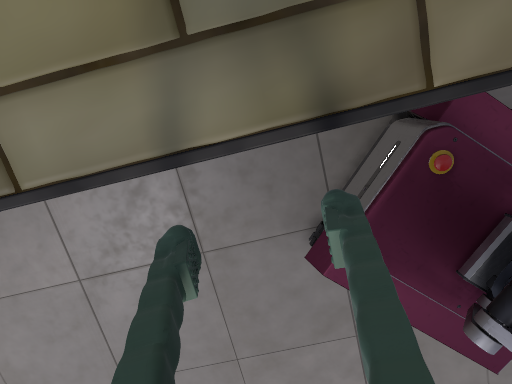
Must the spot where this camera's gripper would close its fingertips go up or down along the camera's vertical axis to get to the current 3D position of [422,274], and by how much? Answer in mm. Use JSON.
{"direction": "down", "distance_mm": 158}

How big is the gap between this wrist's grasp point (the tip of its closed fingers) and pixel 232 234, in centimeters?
82.7

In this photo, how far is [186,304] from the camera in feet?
3.467

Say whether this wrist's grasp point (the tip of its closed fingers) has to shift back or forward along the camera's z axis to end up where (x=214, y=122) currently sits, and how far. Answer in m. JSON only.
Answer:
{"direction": "back", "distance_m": 0.019}

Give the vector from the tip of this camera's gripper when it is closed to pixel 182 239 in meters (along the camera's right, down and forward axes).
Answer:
(-0.037, 0.003, -0.013)

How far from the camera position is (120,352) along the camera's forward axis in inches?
43.70

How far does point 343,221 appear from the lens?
13.7 cm

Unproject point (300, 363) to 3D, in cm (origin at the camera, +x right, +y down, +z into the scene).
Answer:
(14.8, 57.1, 111.4)

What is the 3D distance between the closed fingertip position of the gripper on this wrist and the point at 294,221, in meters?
0.814

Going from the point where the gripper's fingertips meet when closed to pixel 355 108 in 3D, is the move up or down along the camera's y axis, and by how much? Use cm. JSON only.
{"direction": "up", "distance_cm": 5.8}

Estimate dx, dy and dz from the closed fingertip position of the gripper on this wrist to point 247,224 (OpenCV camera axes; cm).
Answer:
(-2.7, 7.5, 80.8)

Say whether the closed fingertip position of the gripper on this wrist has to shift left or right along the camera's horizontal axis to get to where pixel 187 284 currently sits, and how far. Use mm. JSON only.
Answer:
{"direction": "left", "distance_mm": 30}

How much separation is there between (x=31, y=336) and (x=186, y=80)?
1292 mm

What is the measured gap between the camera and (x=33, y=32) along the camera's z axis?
144 mm

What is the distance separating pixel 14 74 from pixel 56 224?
0.978m

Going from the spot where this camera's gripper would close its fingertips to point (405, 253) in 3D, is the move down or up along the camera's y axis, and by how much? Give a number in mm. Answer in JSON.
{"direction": "down", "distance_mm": 110}

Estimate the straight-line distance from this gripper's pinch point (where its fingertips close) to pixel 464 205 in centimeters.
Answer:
65.8

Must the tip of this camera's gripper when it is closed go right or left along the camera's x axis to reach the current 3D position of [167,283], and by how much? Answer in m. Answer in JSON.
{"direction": "left", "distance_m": 0.035}

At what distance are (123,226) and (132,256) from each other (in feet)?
0.324

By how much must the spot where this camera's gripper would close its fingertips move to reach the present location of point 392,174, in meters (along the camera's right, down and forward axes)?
(0.274, -0.055, 0.503)
